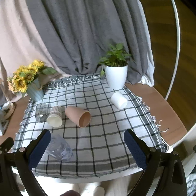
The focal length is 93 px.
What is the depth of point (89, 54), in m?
0.527
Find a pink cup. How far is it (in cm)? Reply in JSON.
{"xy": [78, 116], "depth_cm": 35.9}
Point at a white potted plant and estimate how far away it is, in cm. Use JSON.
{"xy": [116, 75], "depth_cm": 48.4}
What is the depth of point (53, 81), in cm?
68.6
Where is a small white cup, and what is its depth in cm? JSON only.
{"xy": [119, 100], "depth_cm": 40.7}
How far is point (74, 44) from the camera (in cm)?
51.0
